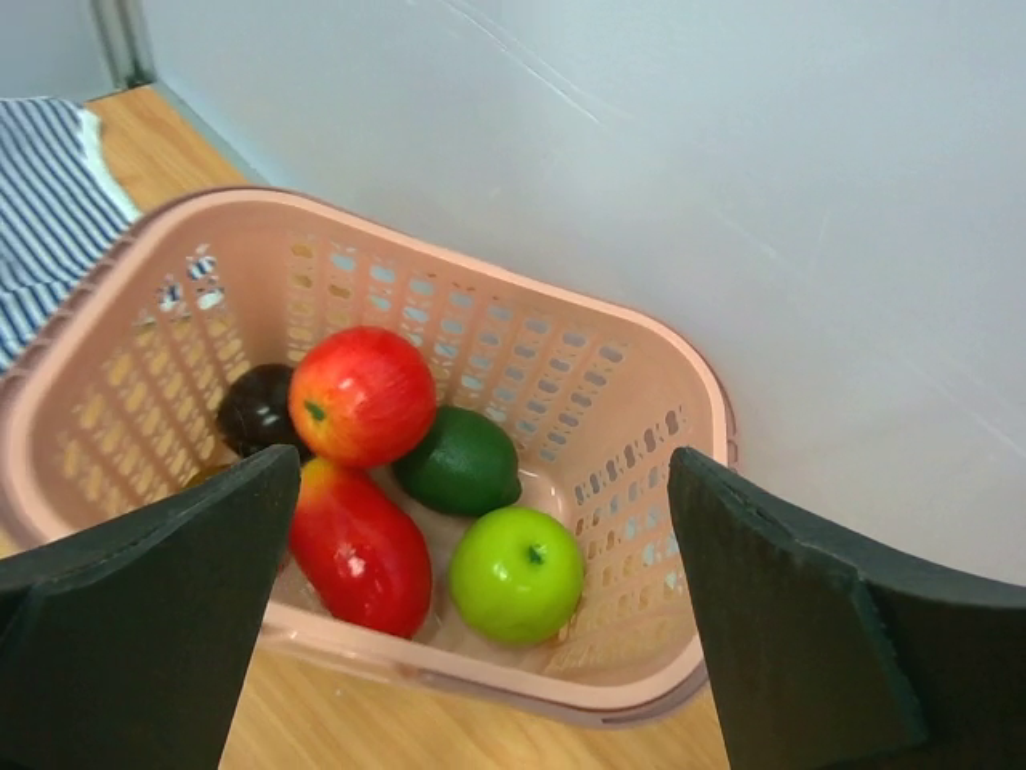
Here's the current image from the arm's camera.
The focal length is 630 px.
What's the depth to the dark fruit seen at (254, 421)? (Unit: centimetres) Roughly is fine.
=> Close to 37 centimetres.
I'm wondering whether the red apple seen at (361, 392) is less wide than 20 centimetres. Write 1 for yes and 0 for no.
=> 1
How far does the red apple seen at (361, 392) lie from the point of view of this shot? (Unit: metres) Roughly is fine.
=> The camera is 0.32 metres from the red apple seen at (361, 392).
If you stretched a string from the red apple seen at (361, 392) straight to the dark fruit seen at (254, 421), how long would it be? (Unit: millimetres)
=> 91 millimetres
